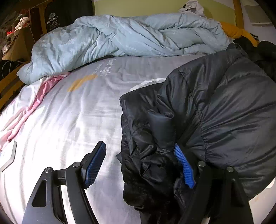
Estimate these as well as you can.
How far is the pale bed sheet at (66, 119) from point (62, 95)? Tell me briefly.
It comes to 0.165 m.
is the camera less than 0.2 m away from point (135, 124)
yes
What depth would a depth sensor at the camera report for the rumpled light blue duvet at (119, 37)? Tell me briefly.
That's 0.454 m.
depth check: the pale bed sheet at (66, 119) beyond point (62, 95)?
no
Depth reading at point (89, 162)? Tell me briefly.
Approximately 0.072 m.
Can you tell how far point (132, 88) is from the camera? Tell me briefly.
It's 0.286 m away.
